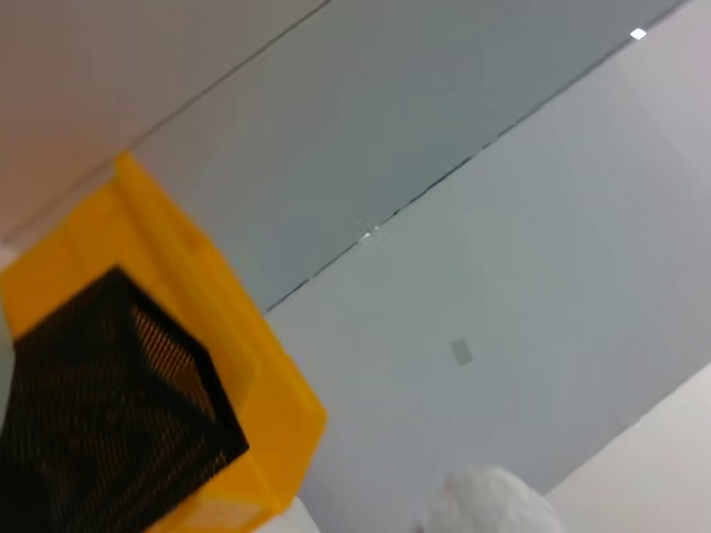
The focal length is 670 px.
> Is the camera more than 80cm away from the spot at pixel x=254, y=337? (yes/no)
no
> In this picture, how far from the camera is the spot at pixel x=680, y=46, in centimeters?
90.1cm
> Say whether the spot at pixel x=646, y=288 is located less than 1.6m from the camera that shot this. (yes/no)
yes
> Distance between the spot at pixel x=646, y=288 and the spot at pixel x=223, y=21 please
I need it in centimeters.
64.2cm
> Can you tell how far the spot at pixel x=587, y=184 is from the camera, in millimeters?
888mm
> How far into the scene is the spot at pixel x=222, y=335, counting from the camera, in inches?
14.5in
